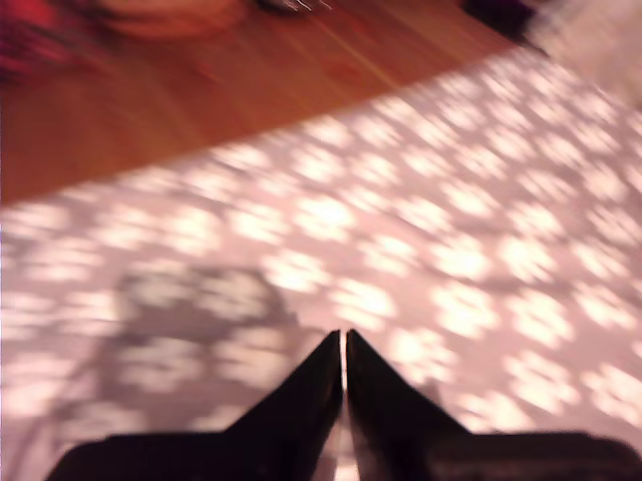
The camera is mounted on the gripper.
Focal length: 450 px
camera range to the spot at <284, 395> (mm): 90
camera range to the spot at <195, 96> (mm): 391
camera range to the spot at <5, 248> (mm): 272
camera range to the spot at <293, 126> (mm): 369
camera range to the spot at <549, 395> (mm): 233
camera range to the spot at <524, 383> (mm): 236
